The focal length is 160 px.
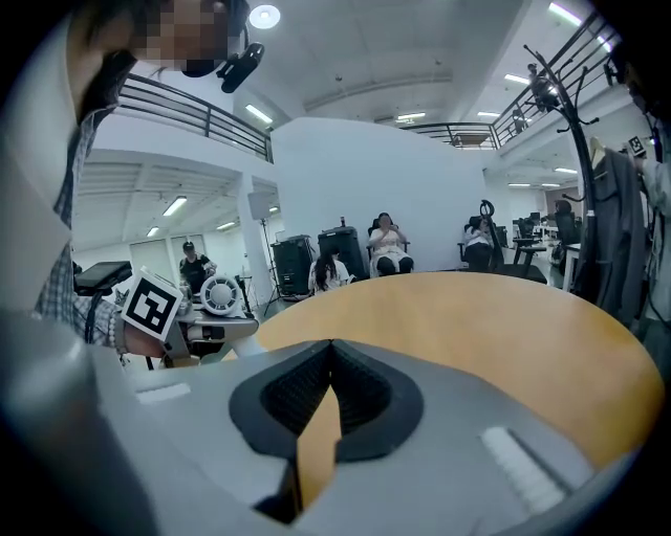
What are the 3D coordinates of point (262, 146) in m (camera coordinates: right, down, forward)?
(-1.376, -2.265, 2.435)

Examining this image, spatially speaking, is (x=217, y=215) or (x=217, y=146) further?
(x=217, y=215)

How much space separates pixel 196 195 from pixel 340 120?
296.4 cm

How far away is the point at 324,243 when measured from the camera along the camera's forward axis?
2024mm

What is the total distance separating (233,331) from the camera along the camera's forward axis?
192 mm

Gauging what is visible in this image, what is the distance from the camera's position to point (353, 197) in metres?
2.27

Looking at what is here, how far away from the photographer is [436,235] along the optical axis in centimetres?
208.6

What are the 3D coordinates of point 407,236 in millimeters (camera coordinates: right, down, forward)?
(1058, -431, 2197)

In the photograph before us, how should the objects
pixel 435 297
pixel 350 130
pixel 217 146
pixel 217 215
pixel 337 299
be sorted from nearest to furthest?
pixel 435 297, pixel 337 299, pixel 217 146, pixel 350 130, pixel 217 215

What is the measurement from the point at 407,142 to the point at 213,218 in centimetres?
505.0

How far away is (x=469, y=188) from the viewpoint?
5.904 ft

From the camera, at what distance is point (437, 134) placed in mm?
2518

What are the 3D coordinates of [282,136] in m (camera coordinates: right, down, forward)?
(-0.944, -2.309, 2.305)

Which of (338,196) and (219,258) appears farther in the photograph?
(219,258)

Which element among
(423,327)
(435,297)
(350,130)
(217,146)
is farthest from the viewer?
(350,130)

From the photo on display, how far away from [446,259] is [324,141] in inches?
103.84

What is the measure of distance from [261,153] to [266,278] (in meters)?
2.33

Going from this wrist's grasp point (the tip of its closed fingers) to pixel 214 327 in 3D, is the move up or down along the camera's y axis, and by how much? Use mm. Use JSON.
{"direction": "down", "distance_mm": 29}

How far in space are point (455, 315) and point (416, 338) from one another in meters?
0.12

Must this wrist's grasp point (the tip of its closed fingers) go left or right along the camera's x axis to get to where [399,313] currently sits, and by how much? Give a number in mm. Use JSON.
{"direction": "right", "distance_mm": 172}

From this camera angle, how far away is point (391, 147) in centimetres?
196.1

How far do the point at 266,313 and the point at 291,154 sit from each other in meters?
2.57

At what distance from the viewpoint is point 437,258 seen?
214.3 cm

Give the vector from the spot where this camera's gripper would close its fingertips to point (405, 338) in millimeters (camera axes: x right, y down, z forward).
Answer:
(146, 93, 177)

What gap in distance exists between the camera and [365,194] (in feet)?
7.27

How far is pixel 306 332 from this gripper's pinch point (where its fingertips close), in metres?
0.30

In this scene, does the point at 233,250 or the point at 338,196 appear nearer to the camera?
the point at 338,196
